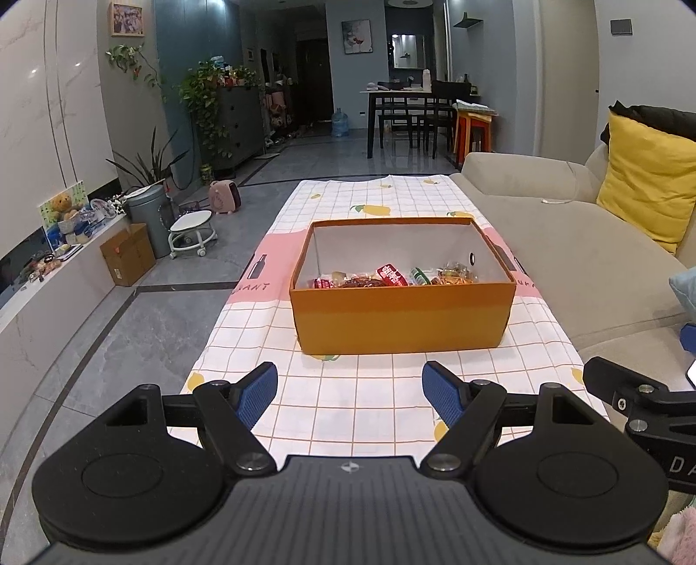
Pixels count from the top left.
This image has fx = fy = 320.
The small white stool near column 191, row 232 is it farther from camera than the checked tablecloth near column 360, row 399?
Yes
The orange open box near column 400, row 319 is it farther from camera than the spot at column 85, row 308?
No
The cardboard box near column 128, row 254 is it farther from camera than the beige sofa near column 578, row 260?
Yes
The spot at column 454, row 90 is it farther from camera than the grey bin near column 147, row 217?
Yes
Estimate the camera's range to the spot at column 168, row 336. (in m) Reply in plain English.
From where the picture was taken, the spot at column 168, row 336 is about 1.105 m away.
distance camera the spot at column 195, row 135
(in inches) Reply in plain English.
Looking through the camera, the spot at column 195, row 135 is about 103.8 in away.
